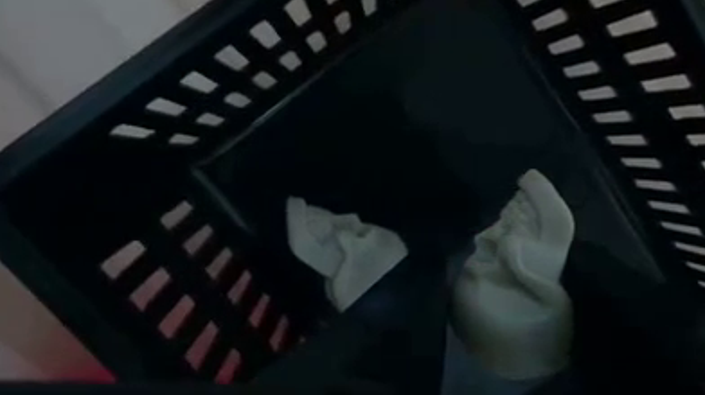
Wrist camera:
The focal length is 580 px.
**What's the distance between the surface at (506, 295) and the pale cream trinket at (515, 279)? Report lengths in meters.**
0.003

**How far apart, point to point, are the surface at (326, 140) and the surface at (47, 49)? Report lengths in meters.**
0.065

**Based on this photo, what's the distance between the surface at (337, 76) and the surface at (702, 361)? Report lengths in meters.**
0.102

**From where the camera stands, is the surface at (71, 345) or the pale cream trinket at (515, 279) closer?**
pale cream trinket at (515, 279)

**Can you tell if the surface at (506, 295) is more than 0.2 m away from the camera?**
Nope.

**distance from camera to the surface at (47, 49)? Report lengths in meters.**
0.141

